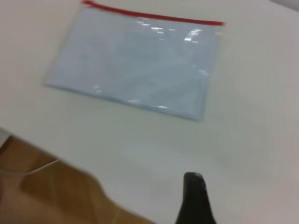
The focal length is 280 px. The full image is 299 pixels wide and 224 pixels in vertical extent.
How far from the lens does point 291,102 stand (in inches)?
22.05

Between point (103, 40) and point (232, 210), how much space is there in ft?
1.37

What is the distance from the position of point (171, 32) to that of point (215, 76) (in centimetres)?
14.3

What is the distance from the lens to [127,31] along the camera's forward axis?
62.6 cm

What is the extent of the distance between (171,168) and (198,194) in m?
0.40

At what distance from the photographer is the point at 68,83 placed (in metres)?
0.56

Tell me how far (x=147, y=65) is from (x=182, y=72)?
7.3 cm

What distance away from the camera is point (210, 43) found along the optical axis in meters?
0.62

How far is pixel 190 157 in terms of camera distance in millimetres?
505

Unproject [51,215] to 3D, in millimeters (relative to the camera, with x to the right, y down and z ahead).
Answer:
(-394, 421, 1187)

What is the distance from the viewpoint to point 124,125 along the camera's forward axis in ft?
1.73

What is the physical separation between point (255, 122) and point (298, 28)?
0.27 m

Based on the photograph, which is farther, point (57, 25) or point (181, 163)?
point (57, 25)

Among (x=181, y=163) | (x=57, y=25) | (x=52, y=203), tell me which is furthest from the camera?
(x=52, y=203)

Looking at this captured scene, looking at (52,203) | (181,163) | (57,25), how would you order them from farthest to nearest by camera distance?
1. (52,203)
2. (57,25)
3. (181,163)

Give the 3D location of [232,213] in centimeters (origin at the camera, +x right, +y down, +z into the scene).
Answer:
(13.8, 16.1, 46.6)

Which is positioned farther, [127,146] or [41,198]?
[41,198]

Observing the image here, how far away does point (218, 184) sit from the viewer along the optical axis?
19.13 inches

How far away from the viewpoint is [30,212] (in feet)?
3.91

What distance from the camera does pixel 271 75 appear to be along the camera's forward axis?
0.58 meters

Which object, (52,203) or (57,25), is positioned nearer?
(57,25)

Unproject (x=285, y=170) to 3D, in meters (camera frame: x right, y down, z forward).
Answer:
(0.242, 0.098, 0.501)

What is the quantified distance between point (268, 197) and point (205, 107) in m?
0.19
